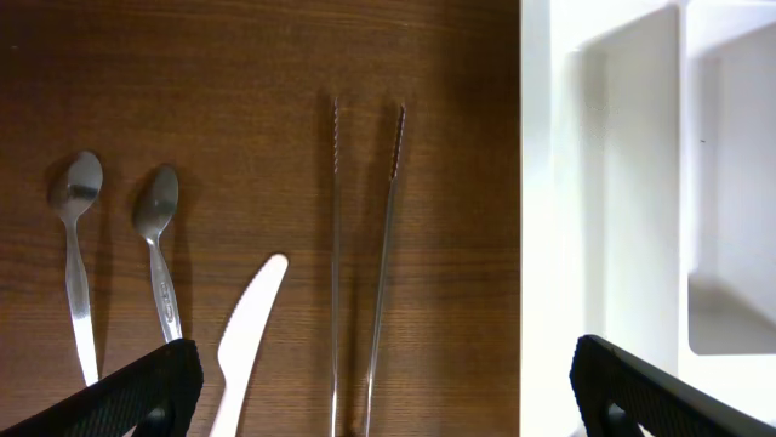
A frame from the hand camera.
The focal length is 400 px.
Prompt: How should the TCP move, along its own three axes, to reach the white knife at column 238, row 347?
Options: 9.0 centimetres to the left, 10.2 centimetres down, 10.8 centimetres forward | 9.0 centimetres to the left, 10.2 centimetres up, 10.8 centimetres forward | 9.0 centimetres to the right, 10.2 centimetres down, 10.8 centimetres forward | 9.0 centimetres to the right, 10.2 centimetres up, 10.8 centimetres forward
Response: 9.0 centimetres to the left, 10.2 centimetres down, 10.8 centimetres forward

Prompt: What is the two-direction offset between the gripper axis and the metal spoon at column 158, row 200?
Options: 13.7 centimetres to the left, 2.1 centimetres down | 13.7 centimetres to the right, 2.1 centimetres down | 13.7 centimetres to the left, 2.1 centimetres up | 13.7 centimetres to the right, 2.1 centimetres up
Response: 13.7 centimetres to the left, 2.1 centimetres down

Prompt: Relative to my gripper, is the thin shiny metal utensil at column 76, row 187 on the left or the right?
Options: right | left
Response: left

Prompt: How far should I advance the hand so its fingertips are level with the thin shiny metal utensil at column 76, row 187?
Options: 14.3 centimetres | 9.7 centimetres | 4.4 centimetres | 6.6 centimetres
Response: 14.3 centimetres

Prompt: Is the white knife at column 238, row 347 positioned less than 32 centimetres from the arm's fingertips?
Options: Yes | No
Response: Yes

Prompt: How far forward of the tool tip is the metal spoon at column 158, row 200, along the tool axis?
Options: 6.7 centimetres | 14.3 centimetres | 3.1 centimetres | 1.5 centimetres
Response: 14.3 centimetres

